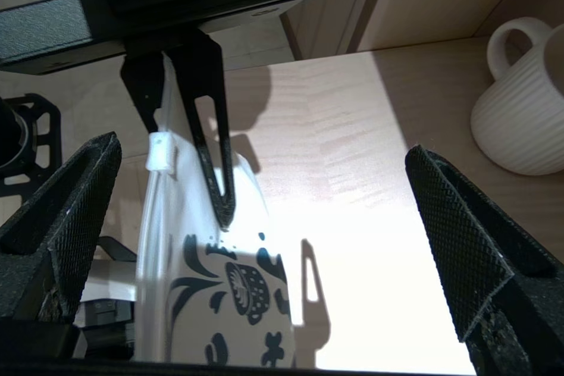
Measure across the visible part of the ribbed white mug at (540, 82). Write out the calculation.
Physical span: about 12.6 cm
Opposite edges: (540, 20), (540, 175)
Apparent span = 175 - 20 = 155 px
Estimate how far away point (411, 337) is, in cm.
28.9
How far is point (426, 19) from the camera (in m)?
0.362
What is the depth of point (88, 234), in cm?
9.3
